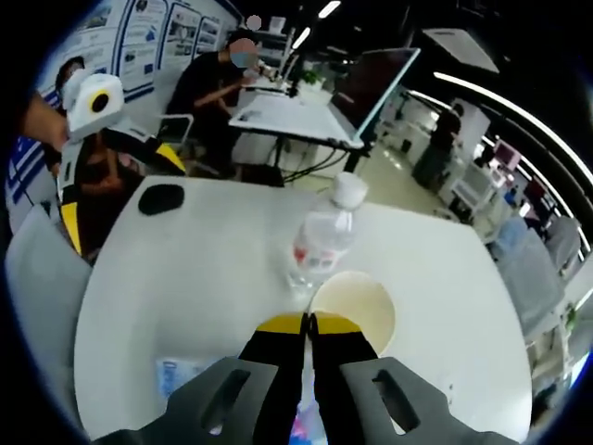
Input: What would you say the width of the bottle is?
Output: around 55 millimeters
Input: How far from the camera would you say the bottle is?
Output: around 190 millimeters
Input: If you measured straight from the bottle at <326, 234> to the paper cup at <350, 294> with a ruler, what would you get?
Output: around 69 millimeters
Input: What's the z-distance of the paper cup at <350, 294> from the camera?
Output: around 137 millimeters
